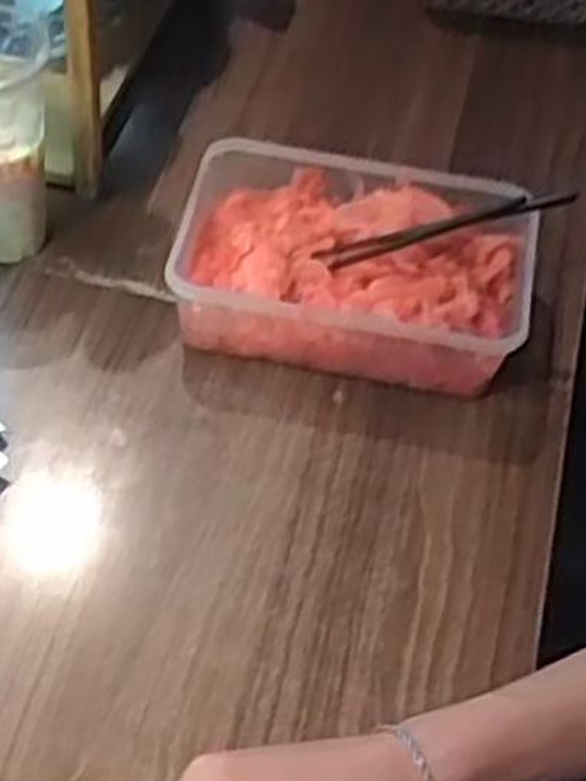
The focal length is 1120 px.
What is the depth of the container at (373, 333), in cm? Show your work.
Endpoints: (172, 242), (532, 301)
Actual span ≈ 27.0 cm
Apparent span = √((532 - 172)² + (301 - 242)²) = 365 px
Distance from the camera = focal length · actual span / apparent span = 1120 · 27.0 / 365 = 82.8 cm
